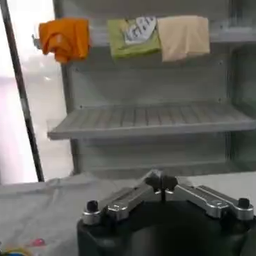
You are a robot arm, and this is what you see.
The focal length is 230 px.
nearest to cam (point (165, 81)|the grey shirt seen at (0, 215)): The grey shirt seen at (0, 215)
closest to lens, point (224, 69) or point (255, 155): Point (255, 155)
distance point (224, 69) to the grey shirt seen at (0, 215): 1.22 m
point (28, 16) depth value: 1.46 m
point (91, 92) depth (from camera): 1.34 m
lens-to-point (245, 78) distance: 1.09 m
